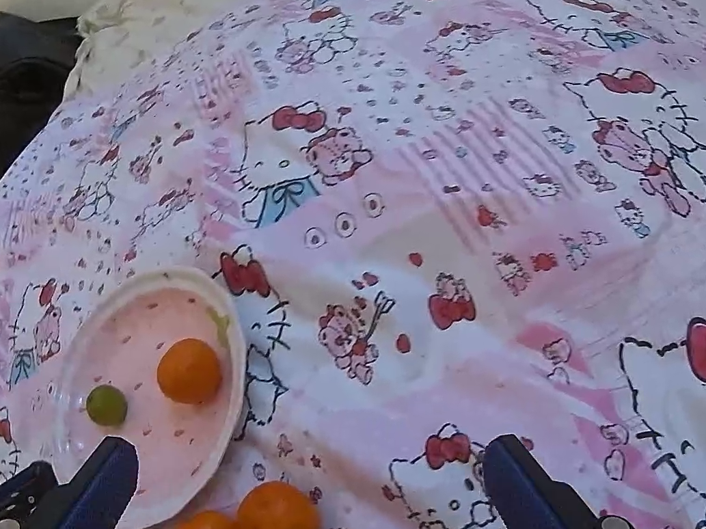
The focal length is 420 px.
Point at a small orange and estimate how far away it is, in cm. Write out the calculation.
Position in the image: (188, 376)
Endpoints: (189, 338), (189, 403)
Size in pixels = 403 − 338 = 65 px
Physical size ≈ 4.2 cm
Depth = focal length × physical size ÷ size in pixels = 420 × 4.2 ÷ 65 = 27.1 cm
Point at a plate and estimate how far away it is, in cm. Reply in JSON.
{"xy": [180, 443], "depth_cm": 27.0}
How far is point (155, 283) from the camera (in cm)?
31.9
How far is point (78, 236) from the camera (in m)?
0.426
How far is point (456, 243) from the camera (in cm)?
22.4
